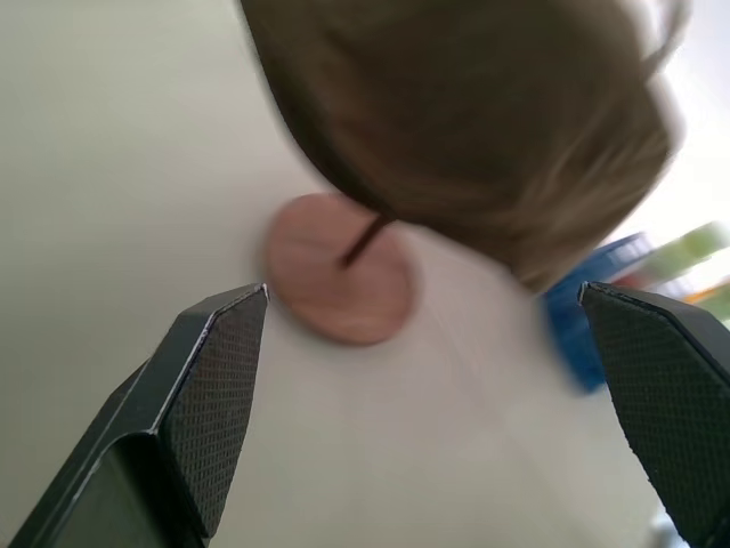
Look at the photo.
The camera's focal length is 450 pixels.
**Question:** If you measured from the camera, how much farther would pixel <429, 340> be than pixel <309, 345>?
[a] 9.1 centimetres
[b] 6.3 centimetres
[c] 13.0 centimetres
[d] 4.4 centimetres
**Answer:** b

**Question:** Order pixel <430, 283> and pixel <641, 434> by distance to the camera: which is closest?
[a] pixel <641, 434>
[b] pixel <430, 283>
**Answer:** a

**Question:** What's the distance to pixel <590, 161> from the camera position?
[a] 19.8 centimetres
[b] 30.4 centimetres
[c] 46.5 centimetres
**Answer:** a

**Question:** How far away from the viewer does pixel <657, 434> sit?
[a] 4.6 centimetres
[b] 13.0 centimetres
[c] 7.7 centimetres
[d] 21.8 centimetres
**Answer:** c

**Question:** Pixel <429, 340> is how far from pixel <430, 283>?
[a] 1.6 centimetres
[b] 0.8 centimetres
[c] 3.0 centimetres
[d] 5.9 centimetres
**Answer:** d

